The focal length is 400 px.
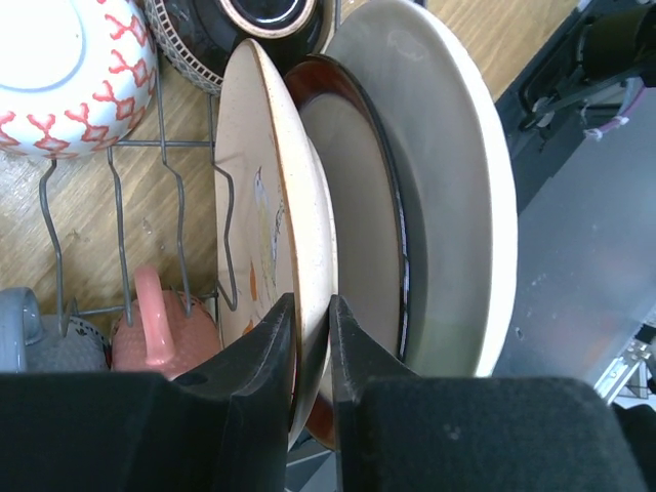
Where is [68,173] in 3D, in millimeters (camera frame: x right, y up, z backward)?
(-169, 50, -255)

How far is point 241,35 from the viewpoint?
0.672 ft

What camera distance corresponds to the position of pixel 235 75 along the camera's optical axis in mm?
196

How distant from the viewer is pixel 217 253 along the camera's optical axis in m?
0.298

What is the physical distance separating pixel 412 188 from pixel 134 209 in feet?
0.688

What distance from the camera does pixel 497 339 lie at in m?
0.125

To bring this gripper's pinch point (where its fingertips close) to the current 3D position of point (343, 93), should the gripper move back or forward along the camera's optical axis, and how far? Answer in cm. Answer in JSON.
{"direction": "forward", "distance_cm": 2.5}

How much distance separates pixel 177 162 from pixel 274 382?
0.237 meters

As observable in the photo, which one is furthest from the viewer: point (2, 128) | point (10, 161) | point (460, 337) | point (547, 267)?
point (547, 267)

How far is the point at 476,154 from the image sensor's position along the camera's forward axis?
121mm

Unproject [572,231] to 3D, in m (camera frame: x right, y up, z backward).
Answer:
(0.306, 0.025, -0.504)

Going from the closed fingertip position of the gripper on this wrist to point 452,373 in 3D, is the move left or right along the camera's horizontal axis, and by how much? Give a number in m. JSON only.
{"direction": "right", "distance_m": 0.048}

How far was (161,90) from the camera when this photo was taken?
10.39 inches

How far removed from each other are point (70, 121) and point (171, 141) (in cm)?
8.1

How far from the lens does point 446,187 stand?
13.7 cm

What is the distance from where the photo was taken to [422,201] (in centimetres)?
15.1

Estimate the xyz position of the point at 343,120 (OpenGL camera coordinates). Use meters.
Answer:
(0.006, 0.060, -0.186)

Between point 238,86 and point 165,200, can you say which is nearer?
point 238,86

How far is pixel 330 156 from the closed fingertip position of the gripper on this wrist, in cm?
8.7

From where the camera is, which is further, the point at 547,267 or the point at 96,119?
the point at 547,267

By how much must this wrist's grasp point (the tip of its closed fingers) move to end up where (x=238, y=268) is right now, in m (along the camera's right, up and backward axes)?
(-0.052, 0.008, -0.107)

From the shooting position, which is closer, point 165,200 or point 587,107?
point 165,200

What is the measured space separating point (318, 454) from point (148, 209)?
0.295m

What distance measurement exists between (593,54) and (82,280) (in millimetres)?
495

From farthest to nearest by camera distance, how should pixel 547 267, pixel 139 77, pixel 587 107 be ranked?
1. pixel 547 267
2. pixel 587 107
3. pixel 139 77

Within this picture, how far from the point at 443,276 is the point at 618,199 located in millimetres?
523

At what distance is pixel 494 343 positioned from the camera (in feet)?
0.410
